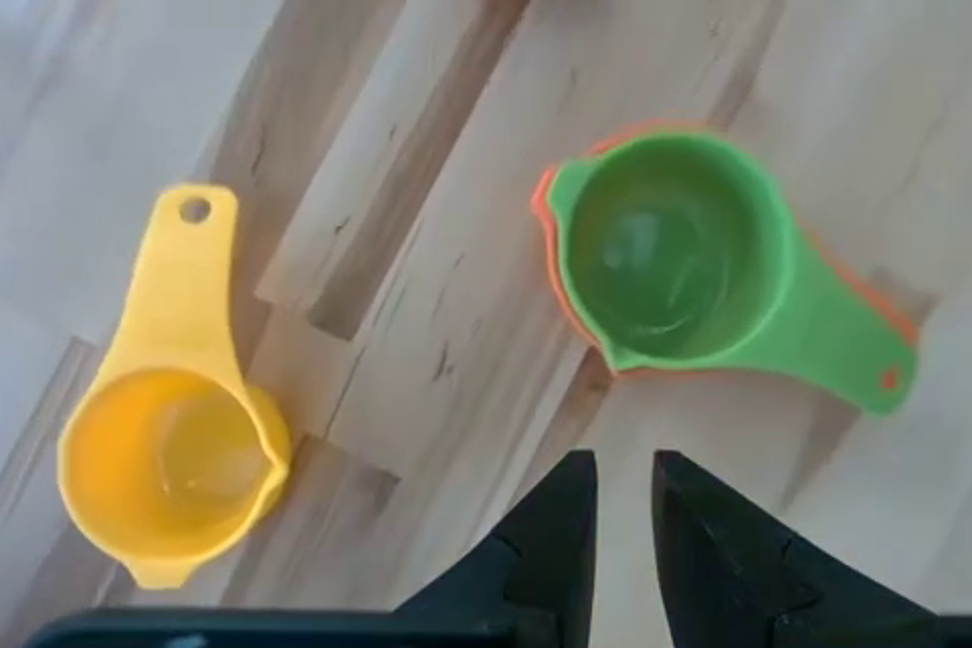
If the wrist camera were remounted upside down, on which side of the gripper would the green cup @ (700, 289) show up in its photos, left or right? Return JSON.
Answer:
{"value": "left"}
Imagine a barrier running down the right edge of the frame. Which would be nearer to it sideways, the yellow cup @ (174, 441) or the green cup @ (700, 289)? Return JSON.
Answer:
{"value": "the green cup"}
